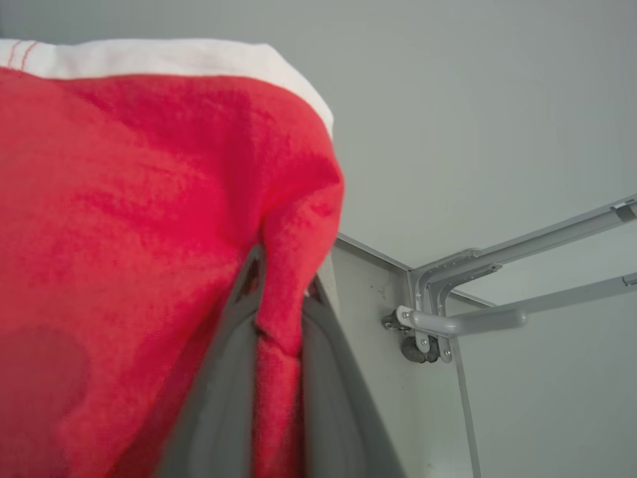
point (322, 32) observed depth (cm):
41.2
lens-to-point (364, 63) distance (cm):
45.5
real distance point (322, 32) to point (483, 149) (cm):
34.0
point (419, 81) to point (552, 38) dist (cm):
16.6
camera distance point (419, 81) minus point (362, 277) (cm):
-29.3
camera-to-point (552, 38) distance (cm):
43.7
